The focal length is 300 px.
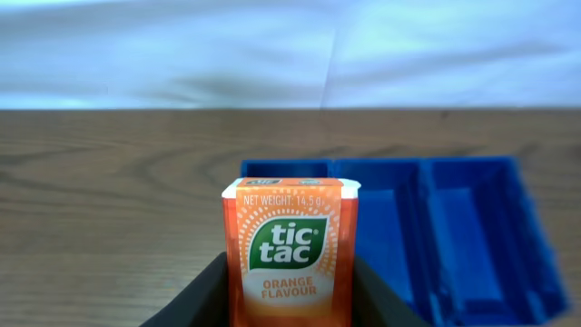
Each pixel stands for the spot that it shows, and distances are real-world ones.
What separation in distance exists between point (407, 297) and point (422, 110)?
271 millimetres

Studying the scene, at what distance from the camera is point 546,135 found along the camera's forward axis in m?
0.434

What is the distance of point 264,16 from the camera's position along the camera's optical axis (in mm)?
280

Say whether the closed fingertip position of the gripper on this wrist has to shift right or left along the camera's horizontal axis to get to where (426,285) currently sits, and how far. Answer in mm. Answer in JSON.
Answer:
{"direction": "right", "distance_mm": 145}

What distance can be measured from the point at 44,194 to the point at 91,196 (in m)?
0.061

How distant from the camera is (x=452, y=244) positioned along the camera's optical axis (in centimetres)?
35.6

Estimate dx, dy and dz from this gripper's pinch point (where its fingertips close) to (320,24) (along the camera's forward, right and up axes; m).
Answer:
(0.190, 0.036, 0.172)

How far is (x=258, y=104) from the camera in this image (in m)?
0.406

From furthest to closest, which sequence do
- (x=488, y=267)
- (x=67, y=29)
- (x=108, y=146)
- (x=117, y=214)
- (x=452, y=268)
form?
(x=108, y=146) > (x=117, y=214) > (x=488, y=267) > (x=67, y=29) > (x=452, y=268)

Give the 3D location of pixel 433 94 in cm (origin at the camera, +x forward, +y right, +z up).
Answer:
(38.1, 19.5, 9.2)

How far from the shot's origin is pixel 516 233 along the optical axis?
30.0 cm

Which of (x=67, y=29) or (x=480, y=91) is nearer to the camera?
(x=67, y=29)

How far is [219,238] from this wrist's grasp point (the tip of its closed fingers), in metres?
0.280

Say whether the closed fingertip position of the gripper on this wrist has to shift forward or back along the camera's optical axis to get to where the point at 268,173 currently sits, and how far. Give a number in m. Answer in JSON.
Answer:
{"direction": "forward", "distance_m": 0.222}

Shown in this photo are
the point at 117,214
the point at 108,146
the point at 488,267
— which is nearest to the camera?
the point at 488,267

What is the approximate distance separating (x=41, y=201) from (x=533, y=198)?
0.646 m

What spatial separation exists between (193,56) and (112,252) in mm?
249

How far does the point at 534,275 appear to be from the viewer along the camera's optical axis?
0.916 ft

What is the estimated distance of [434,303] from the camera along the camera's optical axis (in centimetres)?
28.4

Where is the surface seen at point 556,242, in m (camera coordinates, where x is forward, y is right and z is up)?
(0.365, 0.340, -0.098)

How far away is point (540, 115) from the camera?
0.448 metres

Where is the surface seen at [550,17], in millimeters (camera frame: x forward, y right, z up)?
(281, 256, 141)

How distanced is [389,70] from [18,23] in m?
0.397

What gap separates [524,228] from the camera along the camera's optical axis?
11.44 inches

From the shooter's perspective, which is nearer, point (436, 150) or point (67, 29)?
point (67, 29)

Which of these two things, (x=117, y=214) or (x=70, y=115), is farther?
(x=70, y=115)

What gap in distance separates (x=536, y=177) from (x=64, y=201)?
63.5 centimetres
